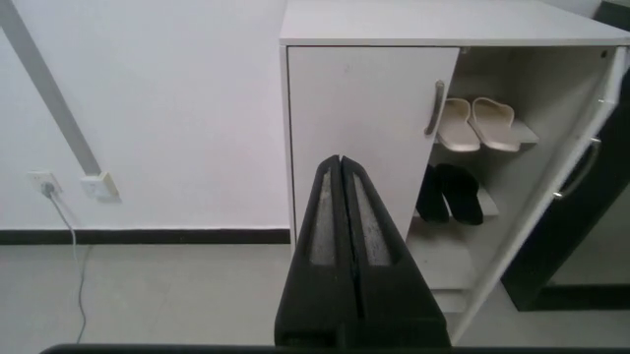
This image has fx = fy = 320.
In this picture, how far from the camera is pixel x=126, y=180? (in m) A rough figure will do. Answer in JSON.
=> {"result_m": 0.81}
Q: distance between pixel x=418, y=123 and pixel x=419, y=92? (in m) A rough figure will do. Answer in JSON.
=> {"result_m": 0.05}
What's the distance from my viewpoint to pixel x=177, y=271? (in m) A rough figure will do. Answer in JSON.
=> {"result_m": 0.90}
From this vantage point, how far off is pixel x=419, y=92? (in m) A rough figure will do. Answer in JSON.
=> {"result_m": 0.43}
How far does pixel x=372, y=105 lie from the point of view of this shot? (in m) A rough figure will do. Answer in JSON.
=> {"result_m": 0.43}
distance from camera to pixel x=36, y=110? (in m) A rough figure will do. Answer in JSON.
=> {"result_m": 0.69}
